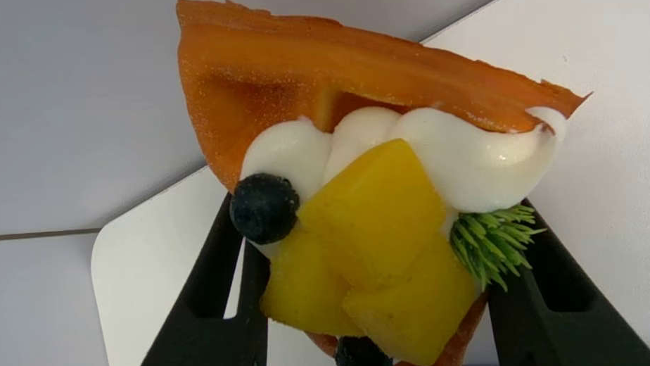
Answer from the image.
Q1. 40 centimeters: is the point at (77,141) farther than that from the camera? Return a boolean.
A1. false

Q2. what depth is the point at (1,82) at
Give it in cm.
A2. 14 centimeters from the camera.

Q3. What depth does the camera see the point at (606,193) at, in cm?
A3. It's about 14 centimeters away.

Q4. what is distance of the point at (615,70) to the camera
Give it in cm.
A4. Looks like 14 centimeters.

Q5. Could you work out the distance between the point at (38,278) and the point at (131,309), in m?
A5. It comes to 0.06 meters.

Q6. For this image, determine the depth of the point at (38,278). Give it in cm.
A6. Roughly 27 centimeters from the viewpoint.

